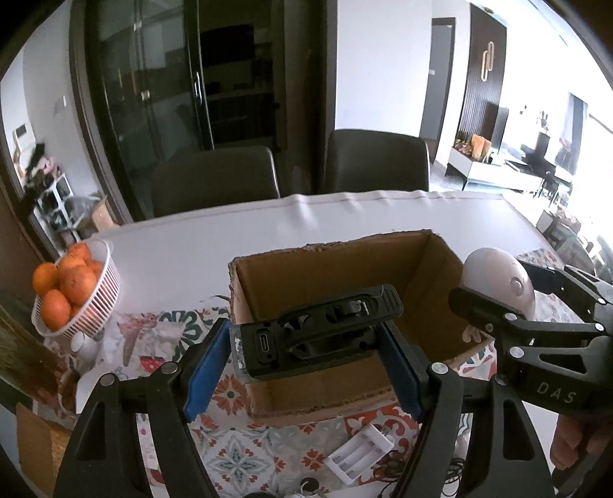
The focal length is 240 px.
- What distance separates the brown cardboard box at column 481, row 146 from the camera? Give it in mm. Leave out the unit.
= 1755
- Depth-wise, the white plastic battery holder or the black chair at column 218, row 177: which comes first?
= white plastic battery holder
